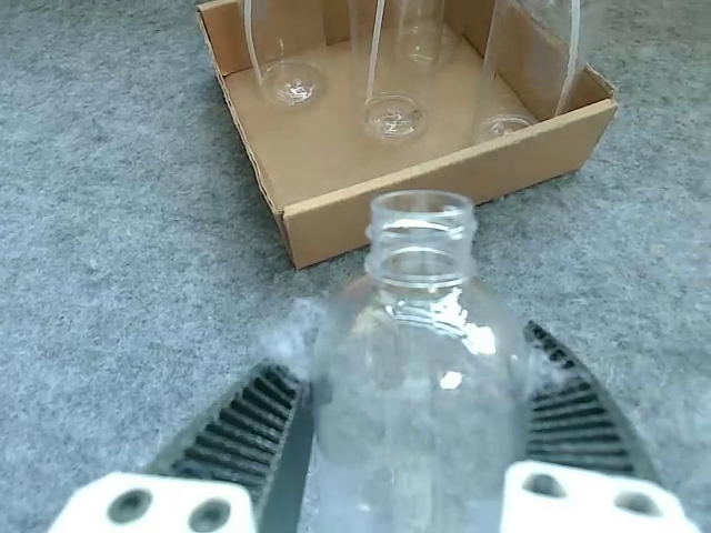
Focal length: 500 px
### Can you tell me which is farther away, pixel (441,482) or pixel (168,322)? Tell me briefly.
Pixel (168,322) lies farther out.

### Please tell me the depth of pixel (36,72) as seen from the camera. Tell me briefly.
Maybe 0.307 m.

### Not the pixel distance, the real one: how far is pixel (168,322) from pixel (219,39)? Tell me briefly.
Roughly 0.158 m in a straight line.

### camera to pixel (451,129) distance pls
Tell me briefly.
0.265 m.

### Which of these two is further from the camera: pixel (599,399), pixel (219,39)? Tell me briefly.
Pixel (219,39) is further.

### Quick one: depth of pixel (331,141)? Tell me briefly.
About 0.263 m from the camera.

